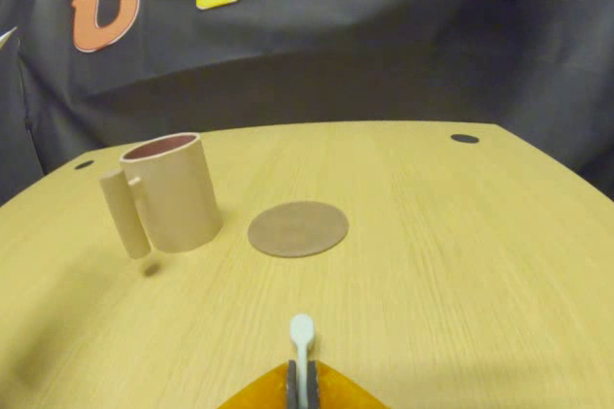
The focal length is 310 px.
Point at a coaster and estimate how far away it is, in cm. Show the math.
Position in the image: (297, 228)
Opposite edges: (249, 229), (349, 229)
Span in the image = 349 - 249 = 100 px
Actual span ≈ 8.4 cm
Depth = focal length · actual span / span in the image = 310 · 8.4 / 100 = 26.0 cm
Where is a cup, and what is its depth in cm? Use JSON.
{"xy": [174, 194], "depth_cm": 21.8}
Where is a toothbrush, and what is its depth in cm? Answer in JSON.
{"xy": [301, 364], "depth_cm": 13.1}
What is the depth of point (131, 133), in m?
0.68
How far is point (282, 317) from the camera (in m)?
0.17
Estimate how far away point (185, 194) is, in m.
0.22
